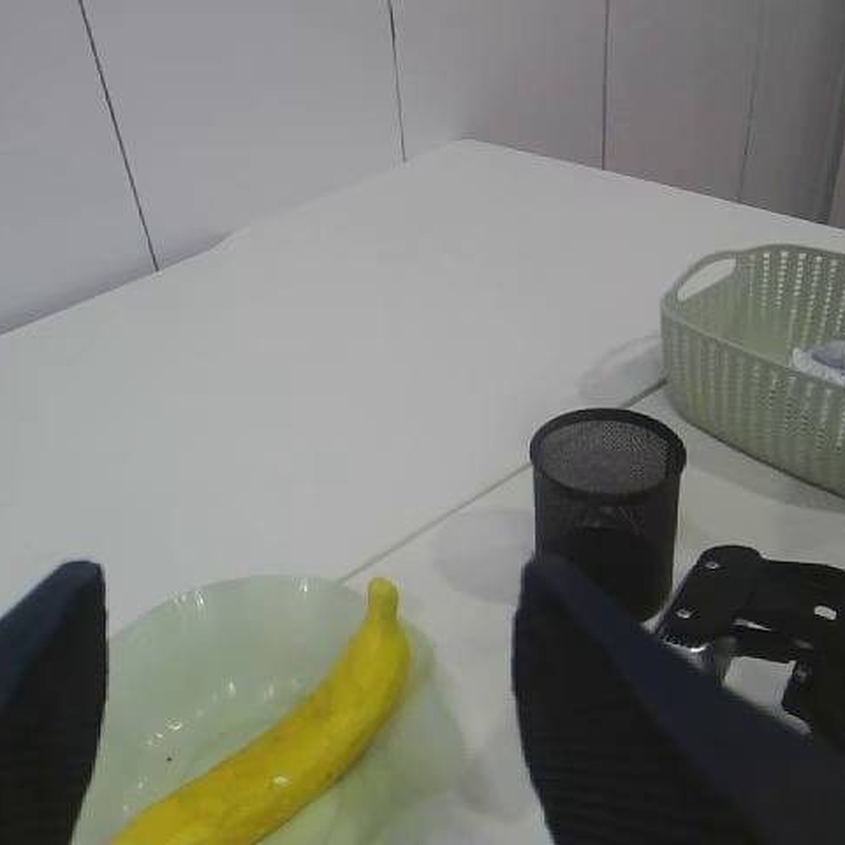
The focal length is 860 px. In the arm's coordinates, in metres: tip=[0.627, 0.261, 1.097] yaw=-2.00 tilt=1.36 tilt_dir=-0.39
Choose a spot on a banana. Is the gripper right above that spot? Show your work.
Banana: pixel (310, 740)
Spot straight below the gripper: below the image
Gap right in the image ~ -0.045 m
Gap up in the image ~ 0.194 m
Image right, in the arm's axes = (cos(yaw), sin(yaw)) = (cos(-2.00), sin(-2.00)) = (-0.416, -0.909)
Image up, in the arm's axes = (-sin(yaw), cos(yaw)) = (0.909, -0.416)
Move = gap right * image right + gap up * image up = -0.045 * (-0.416, -0.909) + 0.194 * (0.909, -0.416) = (0.195, -0.040) m
Goal = tip + move = (0.627, 0.261) + (0.195, -0.040) = (0.822, 0.221) m
Length of the move = sqrt(0.195**2 + (-0.040)**2) = 0.199 m
Lined up (within 0.02 m)? 0.199 >= 0.02, so no
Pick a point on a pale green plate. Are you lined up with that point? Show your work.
Pale green plate: pixel (189, 676)
Spot straight below the gripper: below the image
Gap right in the image ~ -0.118 m
Gap up in the image ~ 0.250 m
Image right, in the arm's axes = (cos(yaw), sin(yaw)) = (cos(-2.00), sin(-2.00)) = (-0.416, -0.909)
Image up, in the arm's axes = (-sin(yaw), cos(yaw)) = (0.909, -0.416)
Move = gap right * image right + gap up * image up = -0.118 * (-0.416, -0.909) + 0.250 * (0.909, -0.416) = (0.276, 0.003) m
Goal = tip + move = (0.627, 0.261) + (0.276, 0.003) = (0.903, 0.264) m
Length of the move = sqrt(0.276**2 + 0.003**2) = 0.276 m
Lined up (within 0.02 m)? 0.276 >= 0.02, so no
